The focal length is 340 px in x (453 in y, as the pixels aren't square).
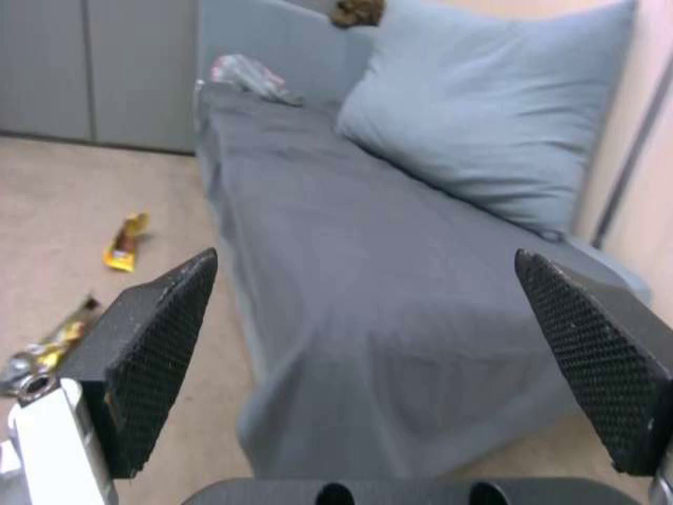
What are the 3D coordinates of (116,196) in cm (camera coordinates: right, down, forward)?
(-78.4, -14.9, 119.1)

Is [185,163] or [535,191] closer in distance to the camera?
[535,191]

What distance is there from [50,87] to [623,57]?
1.975 meters

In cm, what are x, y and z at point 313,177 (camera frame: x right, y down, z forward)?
(-4.2, -10.3, 62.7)

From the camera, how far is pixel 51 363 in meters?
0.595

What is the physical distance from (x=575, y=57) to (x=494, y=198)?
1.000ft

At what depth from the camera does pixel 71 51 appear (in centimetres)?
137.9

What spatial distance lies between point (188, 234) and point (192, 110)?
0.760 metres

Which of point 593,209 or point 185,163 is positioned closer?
point 593,209

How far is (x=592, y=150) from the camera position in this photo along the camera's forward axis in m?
0.765

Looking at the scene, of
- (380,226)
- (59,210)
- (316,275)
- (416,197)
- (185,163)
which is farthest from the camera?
(185,163)

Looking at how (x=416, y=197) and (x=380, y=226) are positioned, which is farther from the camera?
(x=416, y=197)

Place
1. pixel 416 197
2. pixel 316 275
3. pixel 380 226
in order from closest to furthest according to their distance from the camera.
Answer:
1. pixel 316 275
2. pixel 380 226
3. pixel 416 197

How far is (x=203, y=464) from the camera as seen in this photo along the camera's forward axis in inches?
20.88

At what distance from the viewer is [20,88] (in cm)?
136.0

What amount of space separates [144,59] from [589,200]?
67.80 inches

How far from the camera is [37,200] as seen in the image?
103.9 cm

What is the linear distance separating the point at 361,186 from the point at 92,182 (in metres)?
1.108

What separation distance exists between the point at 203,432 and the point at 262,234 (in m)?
0.308

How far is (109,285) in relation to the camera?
32.15 inches

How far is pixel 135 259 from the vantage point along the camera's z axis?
927mm

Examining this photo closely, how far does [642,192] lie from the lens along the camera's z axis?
0.739 m

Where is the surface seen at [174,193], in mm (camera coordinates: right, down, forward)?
(-643, -173, 1330)
